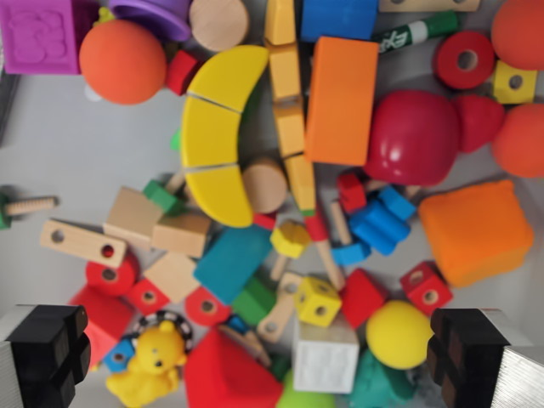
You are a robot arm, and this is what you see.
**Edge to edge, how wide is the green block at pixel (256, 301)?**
roughly 1.3 inches

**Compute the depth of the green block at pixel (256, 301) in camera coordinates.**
roughly 15.9 inches

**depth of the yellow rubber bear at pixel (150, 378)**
roughly 17.2 inches

